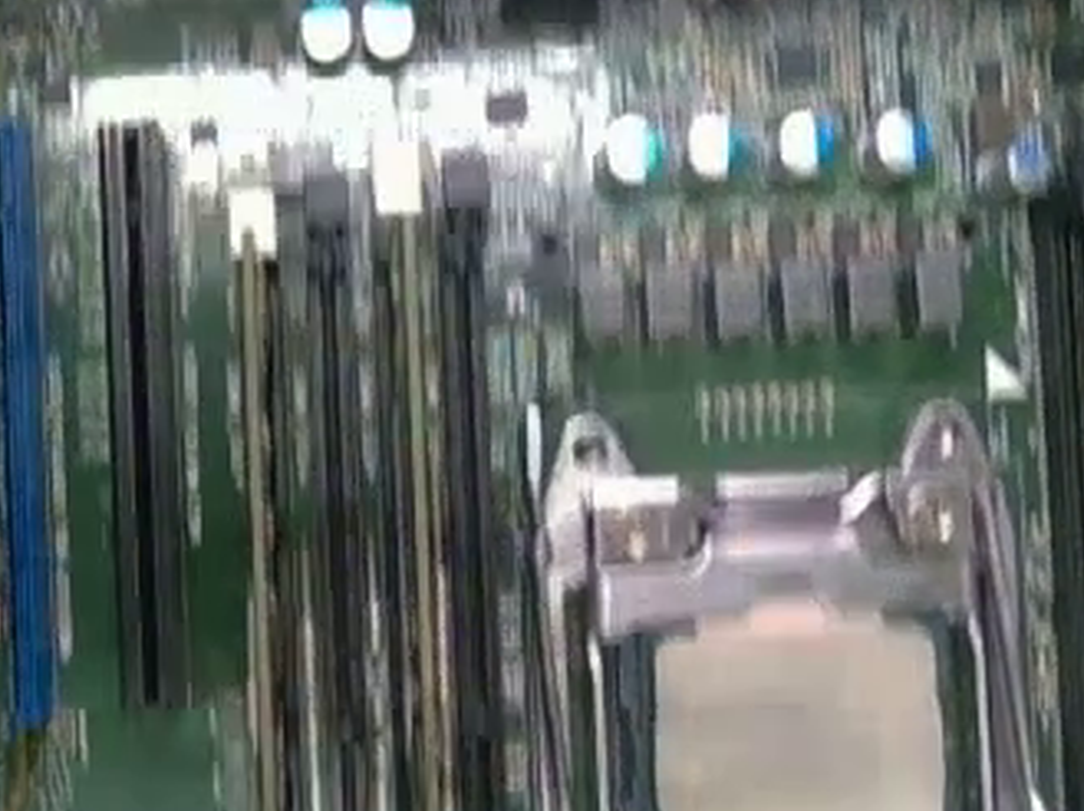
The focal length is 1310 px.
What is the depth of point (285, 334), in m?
0.200
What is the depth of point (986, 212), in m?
0.206
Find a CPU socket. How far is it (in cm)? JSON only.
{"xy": [782, 740], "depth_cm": 19.5}
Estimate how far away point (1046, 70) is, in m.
0.206
